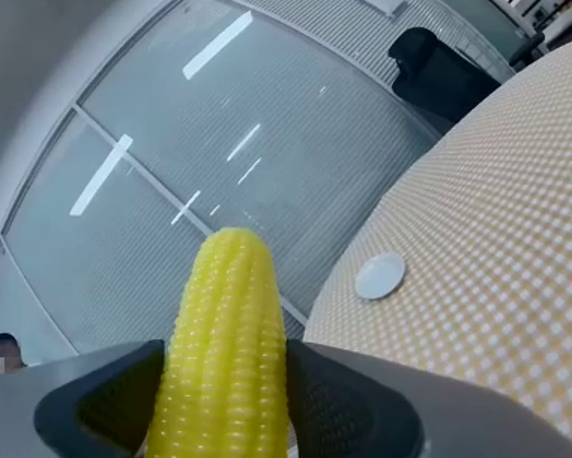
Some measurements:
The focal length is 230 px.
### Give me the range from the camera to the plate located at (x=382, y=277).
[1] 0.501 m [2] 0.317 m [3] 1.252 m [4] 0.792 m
1

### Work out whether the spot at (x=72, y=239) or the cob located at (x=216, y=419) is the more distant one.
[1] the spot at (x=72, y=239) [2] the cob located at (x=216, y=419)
1

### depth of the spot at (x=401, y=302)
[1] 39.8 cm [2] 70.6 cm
1

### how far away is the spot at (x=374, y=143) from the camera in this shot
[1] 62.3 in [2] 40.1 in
2

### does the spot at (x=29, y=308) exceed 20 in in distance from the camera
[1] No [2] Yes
2

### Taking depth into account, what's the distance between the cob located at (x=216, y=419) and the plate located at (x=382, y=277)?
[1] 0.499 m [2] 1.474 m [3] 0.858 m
1

